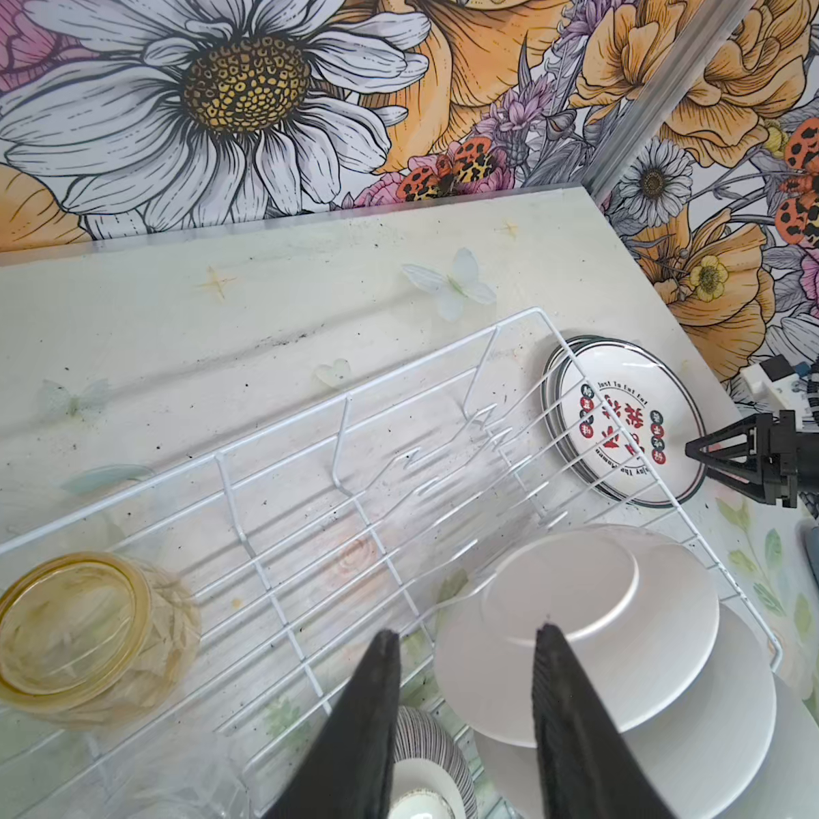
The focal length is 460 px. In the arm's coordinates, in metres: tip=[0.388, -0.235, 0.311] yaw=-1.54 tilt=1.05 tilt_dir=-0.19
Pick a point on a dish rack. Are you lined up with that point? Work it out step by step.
Dish rack: at (329, 527)
Going straight down, the gripper lands at: (315, 683)
Gap right in the image ≈ -0.006 m, after correcting for the viewing angle (in raw pixels, the point is right of the landing spot)
Gap up in the image ≈ 0.104 m
Image right, in the arm's axes = (cos(yaw), sin(yaw)) = (cos(-1.54), sin(-1.54)) = (0.031, -1.000)
Image up, in the arm's axes = (-sin(yaw), cos(yaw)) = (1.000, 0.031)
Move = gap right · image right + gap up · image up = -0.006 · (0.031, -1.000) + 0.104 · (1.000, 0.031) = (0.104, 0.009) m
Target = tip + move = (0.388, -0.235) + (0.104, 0.009) = (0.492, -0.226) m
Length of the move = √(0.104² + 0.009²) = 0.104 m
Lined up (within 0.02 m)? 0.104 ≥ 0.02, so no
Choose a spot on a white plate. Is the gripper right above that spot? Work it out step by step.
White plate: at (643, 635)
Going straight down, the gripper lands at: (315, 683)
Gap right in the image ≈ 0.168 m
Gap up in the image ≈ 0.021 m
Image right, in the arm's axes = (cos(yaw), sin(yaw)) = (cos(-1.54), sin(-1.54)) = (0.031, -1.000)
Image up, in the arm's axes = (-sin(yaw), cos(yaw)) = (1.000, 0.031)
Move = gap right · image right + gap up · image up = 0.168 · (0.031, -1.000) + 0.021 · (1.000, 0.031) = (0.026, -0.167) m
Target = tip + move = (0.388, -0.235) + (0.026, -0.167) = (0.414, -0.402) m
Length of the move = √(0.026² + (-0.167)²) = 0.169 m
Lined up (within 0.02 m)? 0.169 ≥ 0.02, so no
